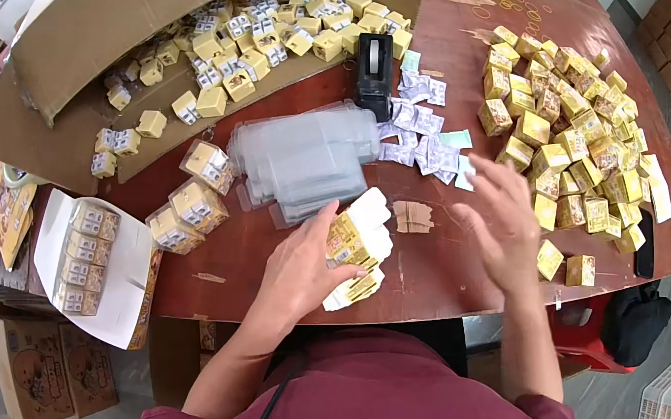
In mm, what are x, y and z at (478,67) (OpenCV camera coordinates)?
(280, -285, 500)

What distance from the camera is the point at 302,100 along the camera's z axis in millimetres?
511

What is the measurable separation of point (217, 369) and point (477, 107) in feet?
1.87

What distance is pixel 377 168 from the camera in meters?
0.47

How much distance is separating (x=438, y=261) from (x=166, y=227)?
397mm

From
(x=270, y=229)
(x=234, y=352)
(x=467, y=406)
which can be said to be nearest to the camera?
(x=467, y=406)

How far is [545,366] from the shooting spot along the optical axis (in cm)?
26.4

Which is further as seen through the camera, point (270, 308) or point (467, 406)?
point (270, 308)

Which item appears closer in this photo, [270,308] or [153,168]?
[270,308]

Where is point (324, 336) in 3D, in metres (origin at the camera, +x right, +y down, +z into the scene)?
(-0.018, 0.196, 0.438)

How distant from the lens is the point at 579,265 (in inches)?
14.31

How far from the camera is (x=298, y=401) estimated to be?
0.730ft

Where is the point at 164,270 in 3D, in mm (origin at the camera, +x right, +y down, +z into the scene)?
(-288, 98, 444)

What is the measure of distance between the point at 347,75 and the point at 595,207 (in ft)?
1.60

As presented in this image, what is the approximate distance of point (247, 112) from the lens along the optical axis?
1.679 ft

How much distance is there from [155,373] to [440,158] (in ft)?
2.92

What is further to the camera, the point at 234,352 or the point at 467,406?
the point at 234,352

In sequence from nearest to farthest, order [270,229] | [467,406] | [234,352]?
[467,406]
[234,352]
[270,229]

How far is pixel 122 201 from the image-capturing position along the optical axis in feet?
1.61

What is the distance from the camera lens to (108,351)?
3.143 ft

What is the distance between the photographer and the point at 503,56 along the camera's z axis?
452 mm

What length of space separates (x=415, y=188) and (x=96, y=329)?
0.59 metres

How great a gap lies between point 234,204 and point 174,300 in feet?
0.62
